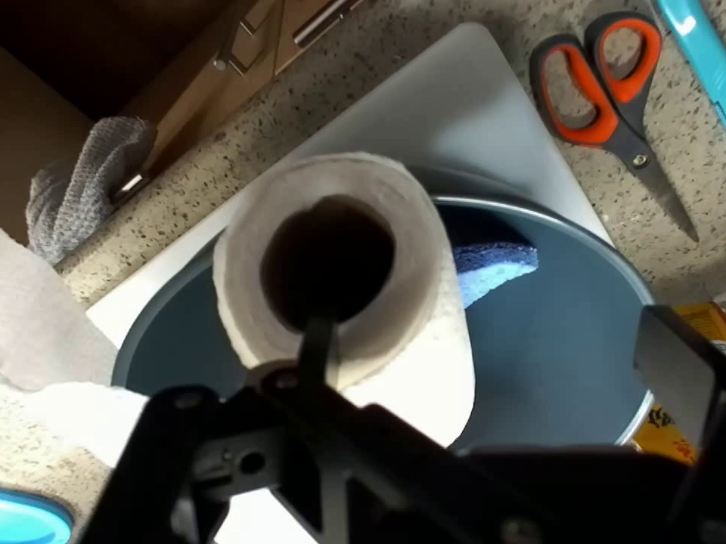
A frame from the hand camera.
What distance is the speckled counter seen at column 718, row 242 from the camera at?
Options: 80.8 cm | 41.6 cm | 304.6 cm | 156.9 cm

41.6 cm

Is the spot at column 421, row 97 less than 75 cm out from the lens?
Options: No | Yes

Yes

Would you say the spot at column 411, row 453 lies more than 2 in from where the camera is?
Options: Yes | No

Yes

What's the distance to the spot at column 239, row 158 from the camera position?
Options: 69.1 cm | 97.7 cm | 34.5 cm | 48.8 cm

34.5 cm

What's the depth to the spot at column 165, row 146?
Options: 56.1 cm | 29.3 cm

56.1 cm

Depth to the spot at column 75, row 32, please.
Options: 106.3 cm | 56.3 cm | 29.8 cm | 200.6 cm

106.3 cm

